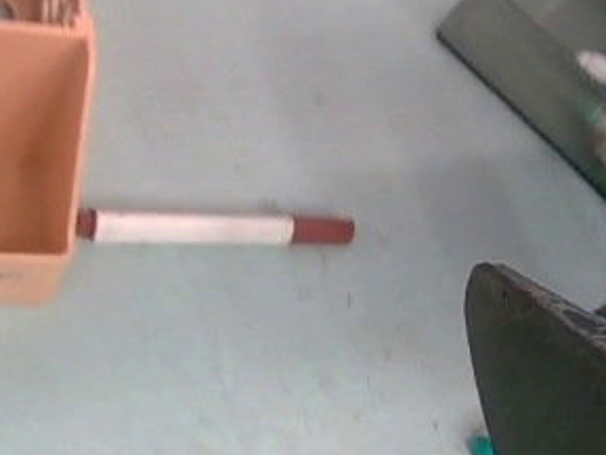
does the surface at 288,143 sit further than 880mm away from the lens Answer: no
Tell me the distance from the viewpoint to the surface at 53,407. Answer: 324mm or so.
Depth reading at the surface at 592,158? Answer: Approximately 479mm.
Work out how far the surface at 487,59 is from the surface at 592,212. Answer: ~96mm
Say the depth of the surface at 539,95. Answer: Its depth is about 474mm.
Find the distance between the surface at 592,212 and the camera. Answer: It's 483mm away.
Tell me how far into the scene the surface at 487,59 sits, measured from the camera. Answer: 482mm from the camera.
